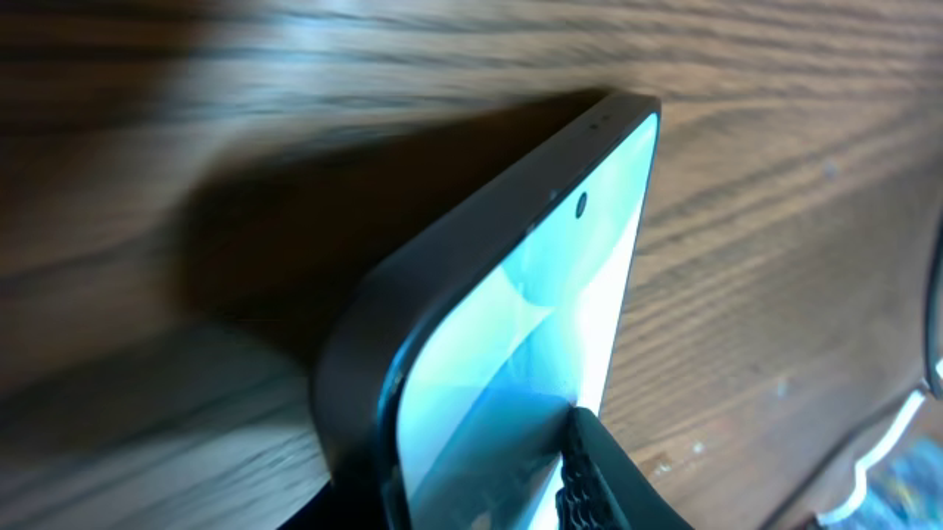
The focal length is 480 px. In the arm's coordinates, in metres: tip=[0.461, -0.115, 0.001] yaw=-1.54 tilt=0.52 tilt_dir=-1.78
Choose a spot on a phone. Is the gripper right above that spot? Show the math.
Phone: at (466, 355)
Where the gripper would land: (467, 435)
Error right in the picture ≈ -0.010 m
Error up in the picture ≈ 0.040 m
Picture right, in the arm's axes = (cos(yaw), sin(yaw)) = (cos(-1.54), sin(-1.54)) = (0.031, -1.000)
Picture up, in the arm's axes = (-sin(yaw), cos(yaw)) = (1.000, 0.031)
Move = error right × picture right + error up × picture up = -0.010 × (0.031, -1.000) + 0.040 × (1.000, 0.031) = (0.040, 0.011) m
Goal = tip + move = (0.461, -0.115) + (0.040, 0.011) = (0.501, -0.104) m
Length of the move = √(0.040² + 0.011²) = 0.041 m
Lined up (within 0.02 m)? 0.041 ≥ 0.02, so no
